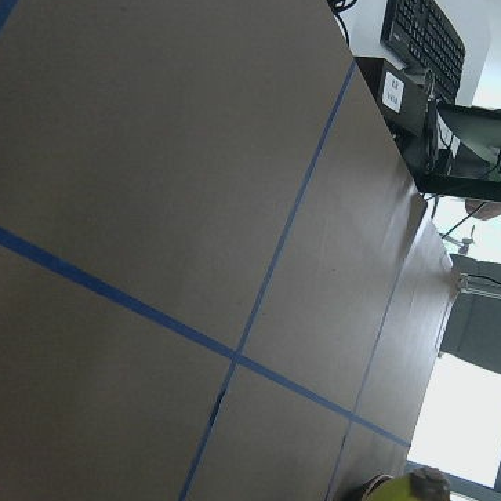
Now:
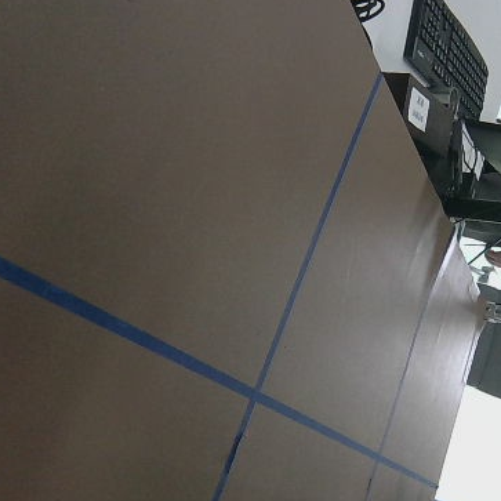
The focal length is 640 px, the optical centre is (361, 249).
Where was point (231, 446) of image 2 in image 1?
[215, 402]
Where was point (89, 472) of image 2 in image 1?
[91, 420]
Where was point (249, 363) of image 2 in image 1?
[231, 328]
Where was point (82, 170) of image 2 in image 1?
[84, 160]
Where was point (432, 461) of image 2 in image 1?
[405, 422]
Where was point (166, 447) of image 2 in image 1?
[158, 401]
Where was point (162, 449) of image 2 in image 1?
[154, 402]
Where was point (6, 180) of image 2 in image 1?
[21, 170]
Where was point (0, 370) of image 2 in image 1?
[17, 332]
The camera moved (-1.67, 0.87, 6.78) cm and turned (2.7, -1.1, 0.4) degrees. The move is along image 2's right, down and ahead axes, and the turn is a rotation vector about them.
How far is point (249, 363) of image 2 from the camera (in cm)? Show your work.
Match in image 1: (231, 328)
Lens distortion: small
Corrected for the turn = (231, 328) rotated by (-2.7, 1.1, -0.4) degrees = (244, 359)
Parallax in x = 244 - 249 = -5 px, too small to triangulate
Depth by eye ~ 60.1 cm
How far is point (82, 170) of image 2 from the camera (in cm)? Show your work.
Match in image 1: (84, 160)
Lens distortion: small
Corrected for the turn = (84, 160) rotated by (-2.7, 1.1, -0.4) degrees = (99, 193)
Parallax in y = 193 - 170 = 23 px
Pixels from centre = 193 - 249 = -56 px
Depth = (focal length * move down - pixels from centre * move ahead) / parallax = (640 * 0.87 - (-56) * 6.78) / 23 = (556.8 - (-379.68)) / 23 = 936.48 / 23 = 40.7 cm
